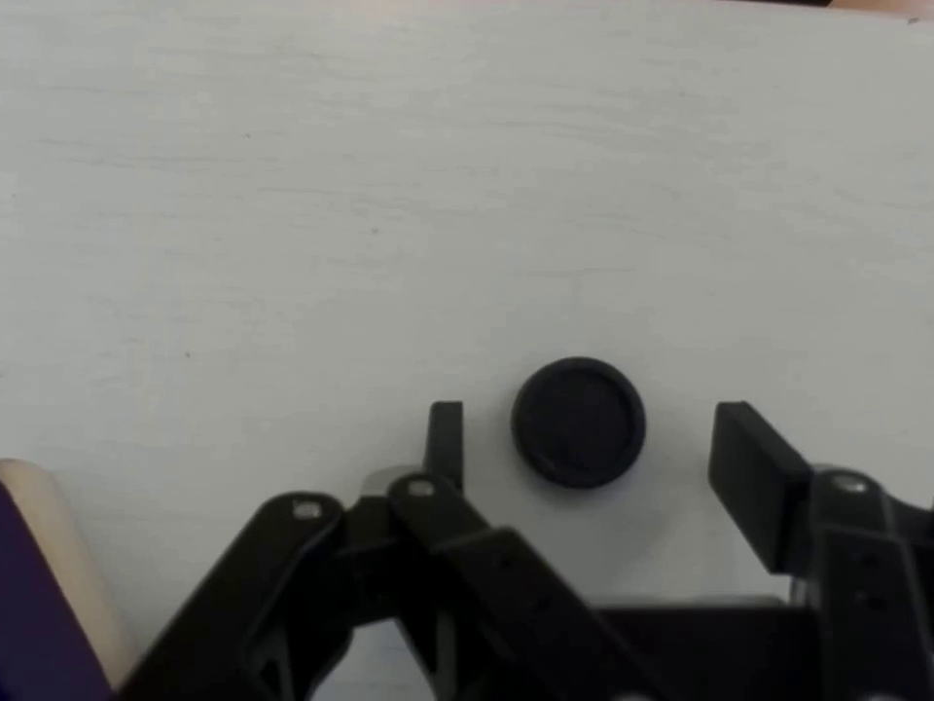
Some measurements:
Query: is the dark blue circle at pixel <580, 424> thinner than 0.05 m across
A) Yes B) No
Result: A) Yes
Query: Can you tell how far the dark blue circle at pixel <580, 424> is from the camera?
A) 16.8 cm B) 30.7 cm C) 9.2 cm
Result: A) 16.8 cm
